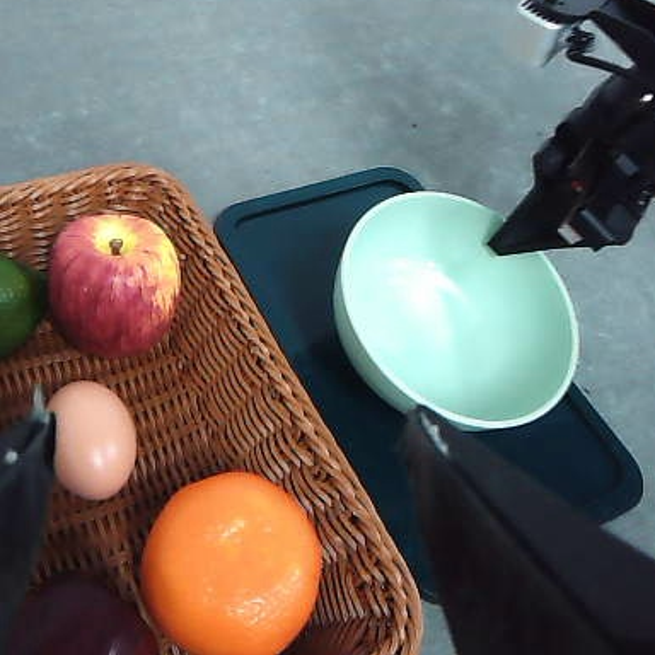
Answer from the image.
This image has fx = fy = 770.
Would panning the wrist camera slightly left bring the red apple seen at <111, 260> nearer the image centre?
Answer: Yes.
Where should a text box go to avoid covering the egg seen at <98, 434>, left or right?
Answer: Right.
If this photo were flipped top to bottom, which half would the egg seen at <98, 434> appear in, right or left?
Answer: Left.
